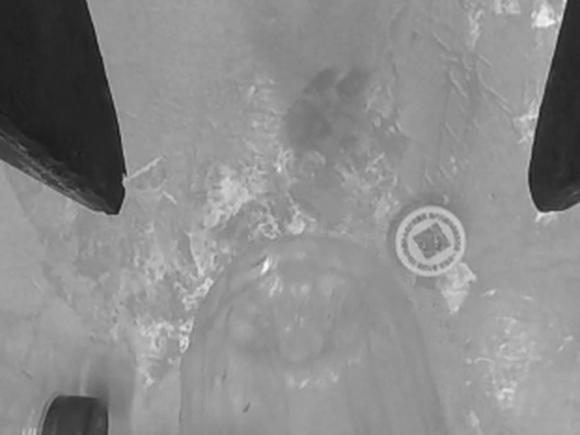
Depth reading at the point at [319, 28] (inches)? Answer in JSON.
{"answer_in": 11.8}
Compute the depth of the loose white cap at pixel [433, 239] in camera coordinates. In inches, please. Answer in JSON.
{"answer_in": 11.6}
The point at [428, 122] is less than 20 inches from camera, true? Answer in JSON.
{"answer": true}
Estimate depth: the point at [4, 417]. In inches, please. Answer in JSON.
{"answer_in": 11.6}
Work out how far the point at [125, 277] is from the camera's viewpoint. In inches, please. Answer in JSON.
{"answer_in": 12.7}
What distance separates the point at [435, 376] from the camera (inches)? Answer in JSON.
{"answer_in": 12.4}
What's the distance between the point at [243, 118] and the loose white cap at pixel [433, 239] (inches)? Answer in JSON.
{"answer_in": 3.6}
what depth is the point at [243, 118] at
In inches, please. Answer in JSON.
{"answer_in": 12.1}
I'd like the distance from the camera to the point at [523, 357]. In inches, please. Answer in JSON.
{"answer_in": 12.2}
